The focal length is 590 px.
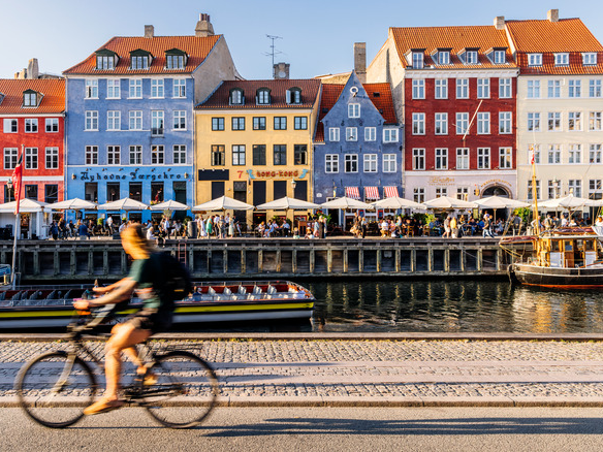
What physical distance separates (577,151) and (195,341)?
4288cm

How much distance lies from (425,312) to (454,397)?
1601 centimetres

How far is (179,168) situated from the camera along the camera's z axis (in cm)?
4480

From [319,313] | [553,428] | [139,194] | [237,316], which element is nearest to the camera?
[553,428]

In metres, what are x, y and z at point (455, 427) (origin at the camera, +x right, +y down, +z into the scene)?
(1.66, 2.17, 6.38)

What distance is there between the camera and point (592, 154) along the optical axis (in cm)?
4578

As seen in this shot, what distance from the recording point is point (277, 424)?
6.36 metres

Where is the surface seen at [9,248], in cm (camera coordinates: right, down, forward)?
(-1571, 120, 3155)

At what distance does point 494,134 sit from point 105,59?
99.8ft

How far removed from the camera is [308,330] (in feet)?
61.6

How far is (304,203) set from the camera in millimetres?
34822

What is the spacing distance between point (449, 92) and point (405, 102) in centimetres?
353

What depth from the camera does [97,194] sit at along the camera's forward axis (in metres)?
44.6

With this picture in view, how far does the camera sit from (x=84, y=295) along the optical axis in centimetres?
1721

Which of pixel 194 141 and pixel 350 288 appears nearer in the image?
pixel 350 288

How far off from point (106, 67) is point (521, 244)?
3271cm

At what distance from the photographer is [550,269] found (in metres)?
29.3

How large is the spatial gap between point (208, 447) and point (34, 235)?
3194cm

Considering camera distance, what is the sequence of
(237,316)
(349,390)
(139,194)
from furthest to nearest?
(139,194) → (237,316) → (349,390)

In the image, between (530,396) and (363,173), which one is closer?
(530,396)

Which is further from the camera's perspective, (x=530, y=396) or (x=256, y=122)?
(x=256, y=122)

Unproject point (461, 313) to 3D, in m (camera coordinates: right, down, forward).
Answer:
(6.12, 3.35, 22.83)

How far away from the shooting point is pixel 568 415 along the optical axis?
6.83 meters
